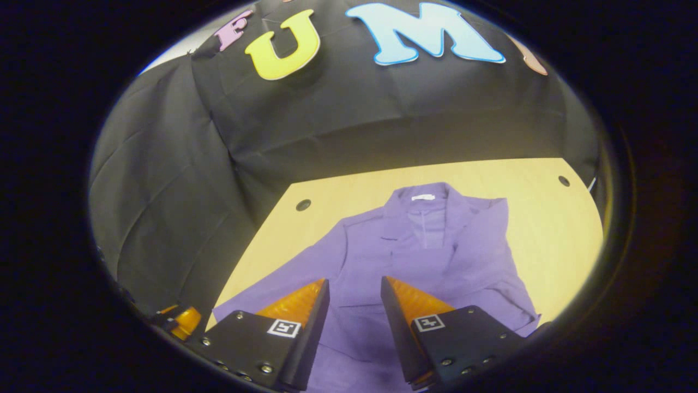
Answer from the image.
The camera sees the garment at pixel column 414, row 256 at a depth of 11.1 in.
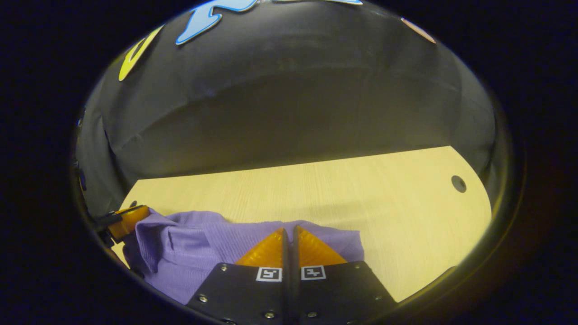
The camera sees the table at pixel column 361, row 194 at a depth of 8.0 in.
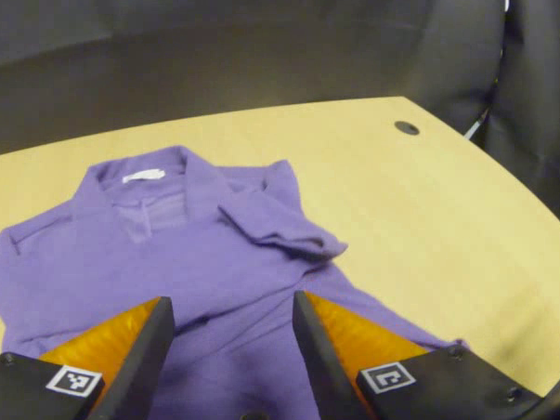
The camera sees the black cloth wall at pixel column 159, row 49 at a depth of 15.7 in.
